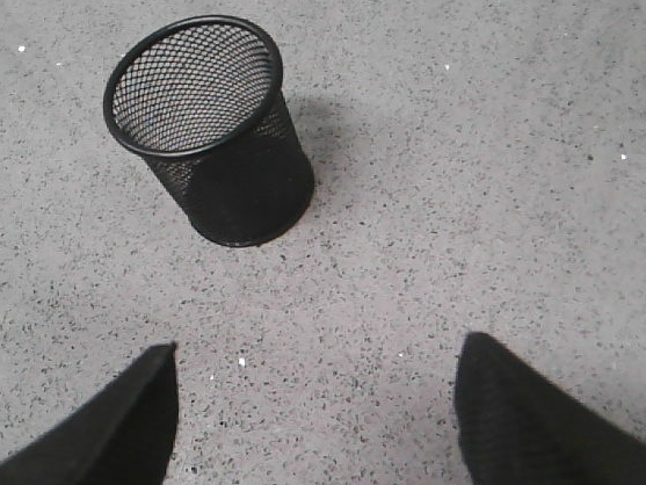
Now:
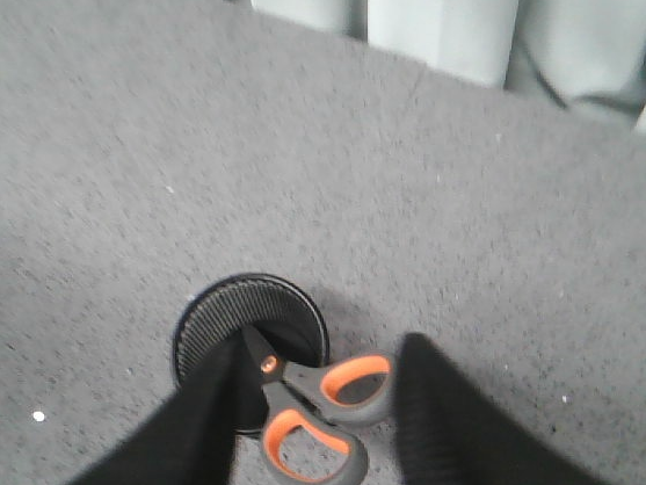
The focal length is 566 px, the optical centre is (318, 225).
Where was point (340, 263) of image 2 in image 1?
[314, 72]
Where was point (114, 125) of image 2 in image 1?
[65, 18]
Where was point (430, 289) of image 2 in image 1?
[416, 69]
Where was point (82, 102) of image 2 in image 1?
[33, 8]
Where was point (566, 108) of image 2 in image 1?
out of view
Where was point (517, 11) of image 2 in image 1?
out of view
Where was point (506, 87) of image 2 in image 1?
out of view
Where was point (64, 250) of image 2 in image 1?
[25, 128]
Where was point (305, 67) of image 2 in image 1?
out of view
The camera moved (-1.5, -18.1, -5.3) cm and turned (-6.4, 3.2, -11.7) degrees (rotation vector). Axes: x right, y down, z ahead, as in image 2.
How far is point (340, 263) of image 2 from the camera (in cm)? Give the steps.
Match in image 1: (314, 72)
Lens distortion: small
Without the rotation = (314, 72) rotated by (6.4, -3.2, 11.7) degrees = (321, 1)
Shift in y = 1 - 263 = -262 px
Pixels from centre = 1 - 225 = -224 px
Depth = (focal length * move down - pixels from centre * move ahead) / shift = (566 * (-18.1) - (-224) * (-5.3)) / (-262) = (-10244.6 - 1187.2) / (-262) = -11431.8 / (-262) = 43.6 cm
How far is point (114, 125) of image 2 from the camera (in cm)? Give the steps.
Match in image 1: (65, 18)
Lens distortion: small
Without the rotation = (65, 18) rotated by (6.4, -3.2, 11.7) degrees = (69, -119)
Shift in y = -119 - 125 = -244 px
Pixels from centre = -119 - 225 = -344 px
Depth = (focal length * move down - pixels from centre * move ahead) / shift = (566 * (-18.1) - (-344) * (-5.3)) / (-244) = (-10244.6 - 1823.2) / (-244) = -12067.8 / (-244) = 49.5 cm
